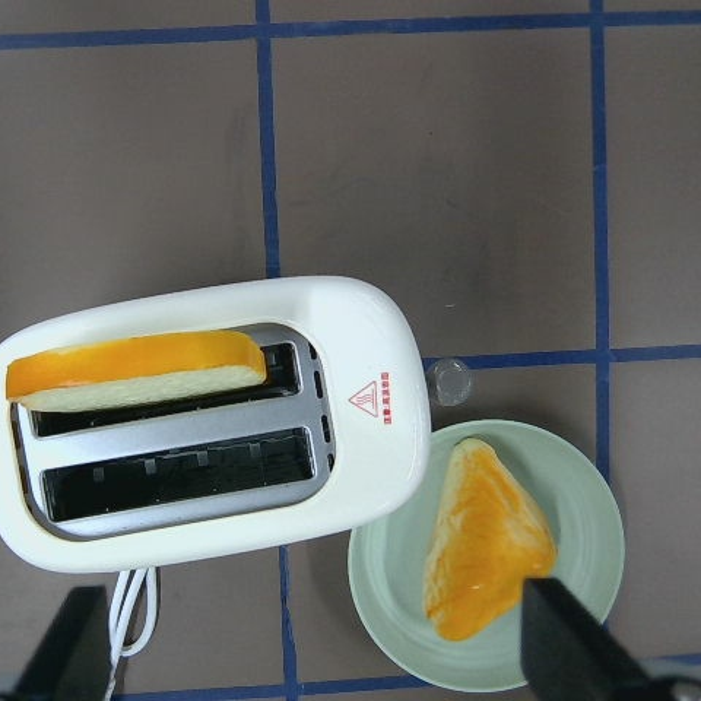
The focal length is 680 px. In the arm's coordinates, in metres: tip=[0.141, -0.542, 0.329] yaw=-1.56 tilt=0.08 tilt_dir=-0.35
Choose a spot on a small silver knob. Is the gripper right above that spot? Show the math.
Small silver knob: pixel (453, 381)
Spot straight below the gripper: (274, 454)
Offset right in the image ~ 0.092 m
Offset up in the image ~ 0.037 m
Image right, in the arm's axes = (cos(yaw), sin(yaw)) = (cos(-1.56), sin(-1.56)) = (0.011, -1.000)
Image up, in the arm's axes = (-sin(yaw), cos(yaw)) = (1.000, 0.011)
Move = offset right * image right + offset up * image up = 0.092 * (0.011, -1.000) + 0.037 * (1.000, 0.011) = (0.038, -0.092) m
Target = tip + move = (0.141, -0.542) + (0.038, -0.092) = (0.179, -0.634) m
Length of the move = sqrt(0.038**2 + (-0.092)**2) = 0.100 m
Lined up (within 0.02 m)? 0.100 >= 0.02, so no
